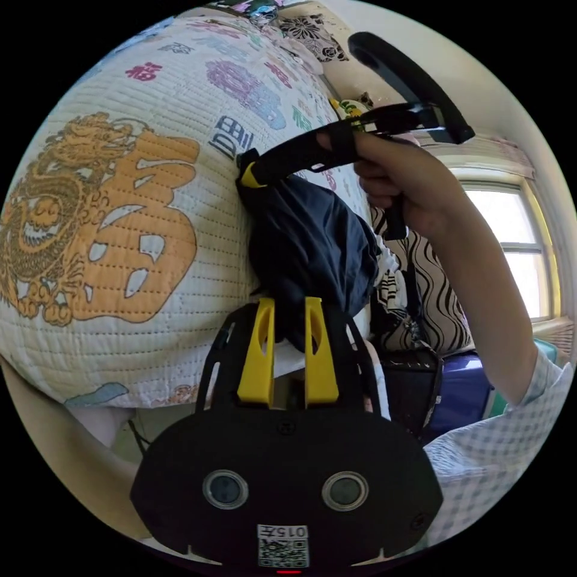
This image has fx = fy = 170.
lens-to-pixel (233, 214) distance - 16.9 centimetres
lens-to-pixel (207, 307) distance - 14.0 centimetres
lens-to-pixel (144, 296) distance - 9.6 centimetres
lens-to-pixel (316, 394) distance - 6.2 centimetres
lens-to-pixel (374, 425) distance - 4.4 centimetres
